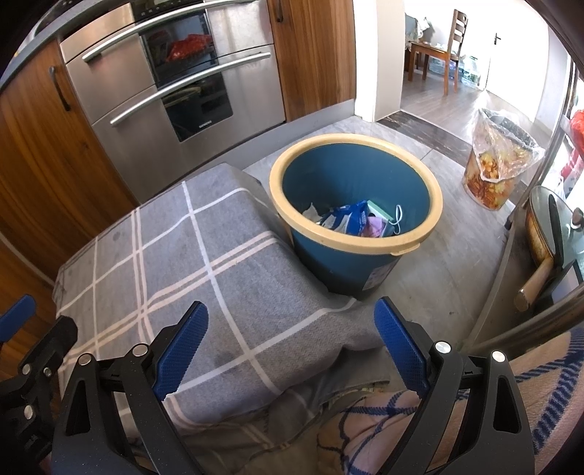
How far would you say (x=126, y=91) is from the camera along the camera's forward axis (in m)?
0.353

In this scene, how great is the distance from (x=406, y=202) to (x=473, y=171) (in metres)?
0.458

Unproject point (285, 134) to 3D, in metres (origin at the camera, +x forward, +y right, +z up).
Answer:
(0.812, -0.029, 0.419)

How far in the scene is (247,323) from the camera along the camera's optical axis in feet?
0.783

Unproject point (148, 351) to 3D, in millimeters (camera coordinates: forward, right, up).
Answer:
(64, -54, -41)

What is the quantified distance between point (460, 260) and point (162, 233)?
692 millimetres

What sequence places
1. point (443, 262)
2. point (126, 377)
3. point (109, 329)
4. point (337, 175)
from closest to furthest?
1. point (126, 377)
2. point (109, 329)
3. point (337, 175)
4. point (443, 262)

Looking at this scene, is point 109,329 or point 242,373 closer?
point 242,373

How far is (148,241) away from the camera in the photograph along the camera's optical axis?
0.333 metres

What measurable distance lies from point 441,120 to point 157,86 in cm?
137.2

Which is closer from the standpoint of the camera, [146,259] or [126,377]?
[126,377]

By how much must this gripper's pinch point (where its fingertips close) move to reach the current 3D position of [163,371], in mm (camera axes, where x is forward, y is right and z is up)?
(-69, -47, -9)

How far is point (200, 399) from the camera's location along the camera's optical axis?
0.189 m

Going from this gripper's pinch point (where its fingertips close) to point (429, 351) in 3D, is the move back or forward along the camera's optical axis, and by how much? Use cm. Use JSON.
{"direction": "back", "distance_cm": 6.3}

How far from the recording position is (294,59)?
0.598m

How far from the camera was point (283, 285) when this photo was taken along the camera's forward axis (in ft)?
0.852

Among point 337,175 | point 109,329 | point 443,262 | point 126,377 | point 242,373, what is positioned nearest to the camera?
point 126,377

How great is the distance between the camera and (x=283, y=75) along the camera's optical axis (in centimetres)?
62.2

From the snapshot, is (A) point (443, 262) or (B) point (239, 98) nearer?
(A) point (443, 262)

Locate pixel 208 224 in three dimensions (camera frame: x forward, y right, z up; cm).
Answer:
(33.3, -13.1, 2.7)

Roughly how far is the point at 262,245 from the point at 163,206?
0.233 m

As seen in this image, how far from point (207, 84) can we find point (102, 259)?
531 mm

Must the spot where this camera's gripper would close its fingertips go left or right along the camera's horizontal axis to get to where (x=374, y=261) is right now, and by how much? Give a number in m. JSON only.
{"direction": "right", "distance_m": 0.107}

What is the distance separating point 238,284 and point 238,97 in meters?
0.605

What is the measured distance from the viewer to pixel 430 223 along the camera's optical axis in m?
0.244

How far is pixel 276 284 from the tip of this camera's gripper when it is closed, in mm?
135

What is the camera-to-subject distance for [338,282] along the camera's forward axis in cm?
35.9
